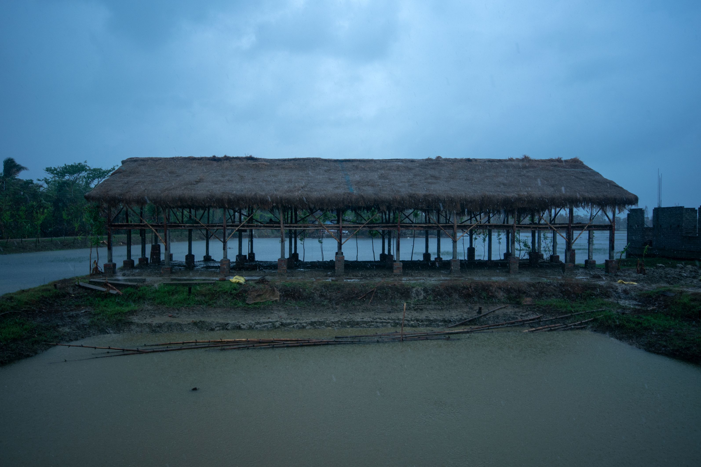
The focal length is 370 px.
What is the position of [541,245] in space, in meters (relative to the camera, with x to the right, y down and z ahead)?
(20.11, 1.23, 39.16)

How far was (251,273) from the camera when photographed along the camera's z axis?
45.8 feet

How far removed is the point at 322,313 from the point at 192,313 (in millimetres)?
3620

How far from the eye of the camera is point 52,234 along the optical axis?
33.2m

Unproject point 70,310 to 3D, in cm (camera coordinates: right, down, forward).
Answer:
(-749, 206, 997)

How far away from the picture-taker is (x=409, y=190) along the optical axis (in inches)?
536

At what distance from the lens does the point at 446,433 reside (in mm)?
4984

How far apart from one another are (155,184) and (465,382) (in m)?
12.4

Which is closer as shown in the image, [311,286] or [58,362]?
[58,362]

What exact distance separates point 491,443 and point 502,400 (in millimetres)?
1183

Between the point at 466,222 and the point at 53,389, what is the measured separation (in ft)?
88.2

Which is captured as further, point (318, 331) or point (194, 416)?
point (318, 331)

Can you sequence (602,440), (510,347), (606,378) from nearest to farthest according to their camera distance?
(602,440) < (606,378) < (510,347)

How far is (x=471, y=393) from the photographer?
5988mm

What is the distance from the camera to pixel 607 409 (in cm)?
556

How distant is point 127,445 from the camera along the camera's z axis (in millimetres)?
4738

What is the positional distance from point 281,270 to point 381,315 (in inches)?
189

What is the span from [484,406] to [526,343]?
3315 mm

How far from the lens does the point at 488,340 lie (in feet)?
28.0

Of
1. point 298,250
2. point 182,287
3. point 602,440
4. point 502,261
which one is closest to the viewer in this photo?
point 602,440

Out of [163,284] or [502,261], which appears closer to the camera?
[163,284]

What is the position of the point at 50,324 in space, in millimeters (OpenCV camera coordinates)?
(-7217, 2199, 8945)

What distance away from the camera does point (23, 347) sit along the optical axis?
304 inches
